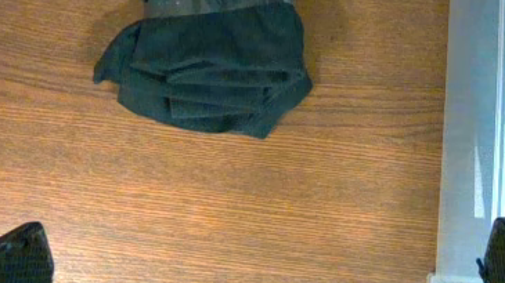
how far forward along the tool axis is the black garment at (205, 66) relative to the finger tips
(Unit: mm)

193

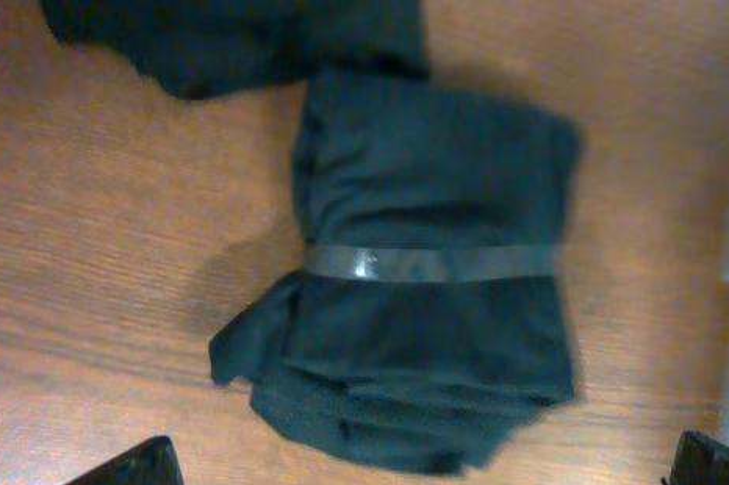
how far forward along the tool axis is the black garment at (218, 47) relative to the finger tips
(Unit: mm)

134

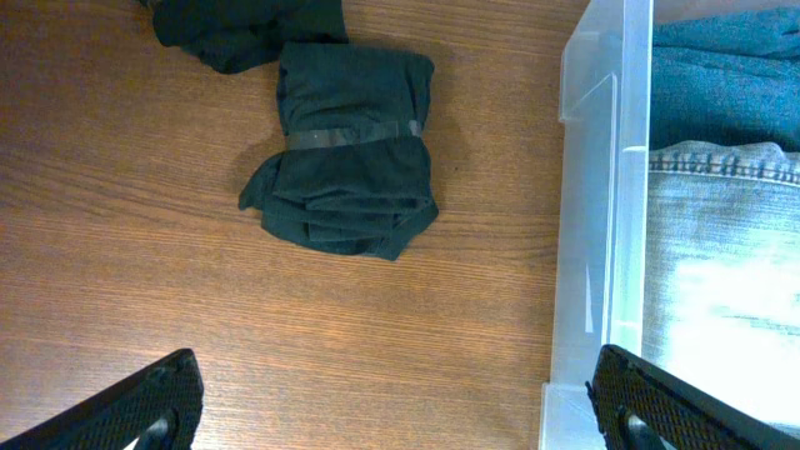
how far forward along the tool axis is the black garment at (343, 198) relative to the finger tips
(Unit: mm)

192

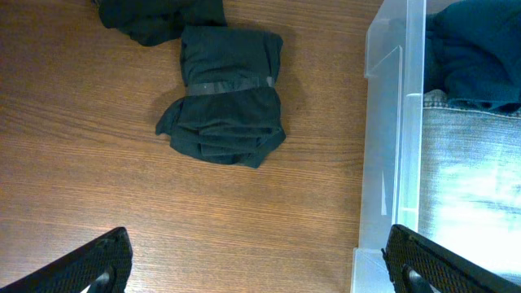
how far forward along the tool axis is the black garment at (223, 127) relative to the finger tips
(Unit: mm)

192

